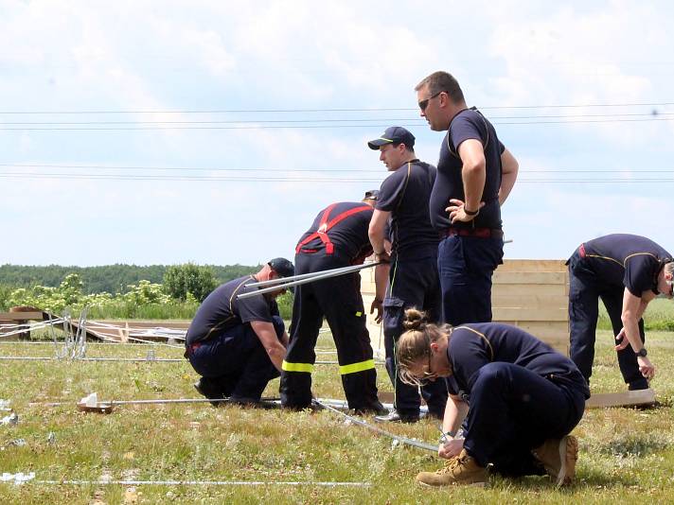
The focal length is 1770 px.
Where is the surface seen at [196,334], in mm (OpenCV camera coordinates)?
(-1112, 647, 13968)

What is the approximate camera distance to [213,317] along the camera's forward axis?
13.9m

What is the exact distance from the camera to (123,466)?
919 cm

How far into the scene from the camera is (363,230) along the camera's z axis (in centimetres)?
1318

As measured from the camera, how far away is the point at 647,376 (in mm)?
13736

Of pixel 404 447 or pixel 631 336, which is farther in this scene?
pixel 631 336

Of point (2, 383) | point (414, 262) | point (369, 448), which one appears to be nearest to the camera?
point (369, 448)

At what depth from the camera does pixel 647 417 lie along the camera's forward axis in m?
12.4

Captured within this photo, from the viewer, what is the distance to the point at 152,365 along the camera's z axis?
22108 mm

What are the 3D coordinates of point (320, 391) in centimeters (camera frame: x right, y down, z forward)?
(-15, 127, 1606)

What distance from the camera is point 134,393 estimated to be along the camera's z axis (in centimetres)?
1567

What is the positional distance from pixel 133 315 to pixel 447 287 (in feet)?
187

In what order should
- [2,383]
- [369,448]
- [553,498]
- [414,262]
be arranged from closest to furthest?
1. [553,498]
2. [369,448]
3. [414,262]
4. [2,383]

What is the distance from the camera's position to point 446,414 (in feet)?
30.7

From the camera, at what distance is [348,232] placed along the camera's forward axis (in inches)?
514

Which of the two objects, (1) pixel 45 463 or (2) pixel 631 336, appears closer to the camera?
(1) pixel 45 463

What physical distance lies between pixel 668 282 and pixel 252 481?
512 centimetres

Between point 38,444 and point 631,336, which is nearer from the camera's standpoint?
point 38,444

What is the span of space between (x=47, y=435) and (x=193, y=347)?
3473mm

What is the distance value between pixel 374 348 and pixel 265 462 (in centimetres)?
1680

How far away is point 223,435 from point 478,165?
246 centimetres

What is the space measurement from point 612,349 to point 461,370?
23391 mm

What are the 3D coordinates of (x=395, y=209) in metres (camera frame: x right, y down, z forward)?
(0.40, -0.29, 12.01)
